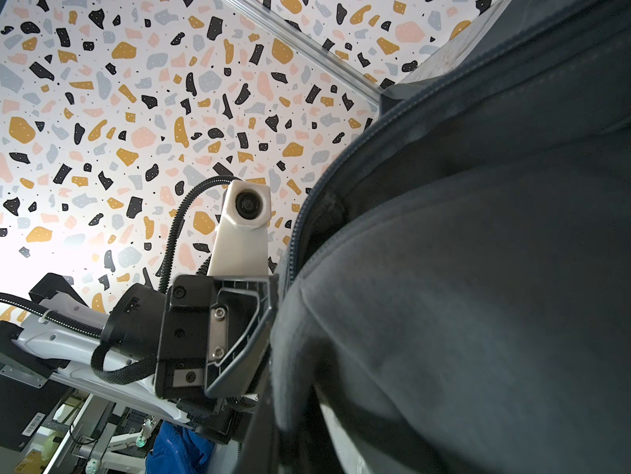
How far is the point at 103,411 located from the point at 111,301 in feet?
1.157

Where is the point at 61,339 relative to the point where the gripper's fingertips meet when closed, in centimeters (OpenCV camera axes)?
(-26.1, 5.3, 16.2)

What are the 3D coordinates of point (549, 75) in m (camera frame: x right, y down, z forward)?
(0.062, -0.040, 0.077)

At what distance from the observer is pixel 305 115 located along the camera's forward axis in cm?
76.4

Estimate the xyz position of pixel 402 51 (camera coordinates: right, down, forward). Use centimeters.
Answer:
(19.6, -40.0, 63.5)

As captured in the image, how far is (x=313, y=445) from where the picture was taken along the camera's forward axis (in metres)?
0.063

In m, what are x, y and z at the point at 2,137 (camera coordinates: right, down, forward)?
(-0.790, -0.235, 0.586)

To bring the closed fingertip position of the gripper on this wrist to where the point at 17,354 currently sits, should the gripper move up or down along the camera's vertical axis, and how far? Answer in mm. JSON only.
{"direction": "down", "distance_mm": 72}

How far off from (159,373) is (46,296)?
0.255m

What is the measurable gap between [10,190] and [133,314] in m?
0.757

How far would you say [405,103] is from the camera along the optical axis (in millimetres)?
78

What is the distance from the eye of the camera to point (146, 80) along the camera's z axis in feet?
2.164

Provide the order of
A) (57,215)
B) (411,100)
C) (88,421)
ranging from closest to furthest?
(411,100) < (57,215) < (88,421)

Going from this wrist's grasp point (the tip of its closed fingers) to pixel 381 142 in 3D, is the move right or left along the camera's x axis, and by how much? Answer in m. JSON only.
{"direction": "right", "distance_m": 0.031}

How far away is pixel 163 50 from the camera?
0.662 metres

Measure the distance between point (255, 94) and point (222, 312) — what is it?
0.713 meters

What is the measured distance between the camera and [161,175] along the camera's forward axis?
0.685 m

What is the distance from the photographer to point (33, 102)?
23.56 inches

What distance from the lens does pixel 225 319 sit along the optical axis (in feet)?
0.523

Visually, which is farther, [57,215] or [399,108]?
[57,215]

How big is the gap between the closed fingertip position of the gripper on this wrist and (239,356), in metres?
0.043

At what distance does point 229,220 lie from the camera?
0.191 m

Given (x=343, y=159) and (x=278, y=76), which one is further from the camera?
(x=278, y=76)

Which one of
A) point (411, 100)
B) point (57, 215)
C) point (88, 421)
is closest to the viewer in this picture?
point (411, 100)

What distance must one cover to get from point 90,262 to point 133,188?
21.8 cm

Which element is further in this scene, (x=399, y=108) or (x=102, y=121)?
(x=102, y=121)
